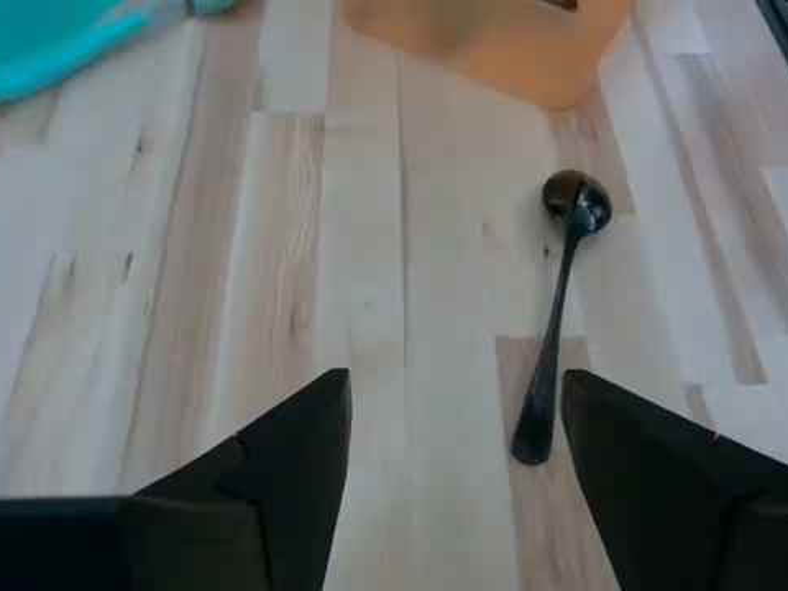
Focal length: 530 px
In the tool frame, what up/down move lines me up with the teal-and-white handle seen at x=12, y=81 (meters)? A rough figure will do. It's 0.07 meters up.
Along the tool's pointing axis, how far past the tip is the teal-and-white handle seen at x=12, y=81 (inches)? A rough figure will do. About 9 inches, forward only.
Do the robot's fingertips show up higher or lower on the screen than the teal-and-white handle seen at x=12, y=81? The robot's fingertips are lower in the frame.
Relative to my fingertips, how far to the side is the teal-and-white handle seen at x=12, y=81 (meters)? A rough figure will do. I'd say 0.24 meters left.
